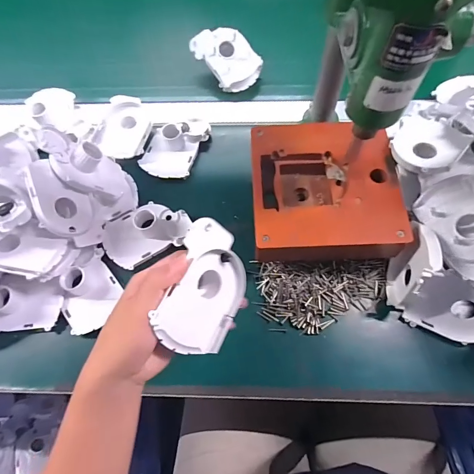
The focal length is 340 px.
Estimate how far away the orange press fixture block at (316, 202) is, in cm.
38.0
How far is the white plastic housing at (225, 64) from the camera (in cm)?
49.9
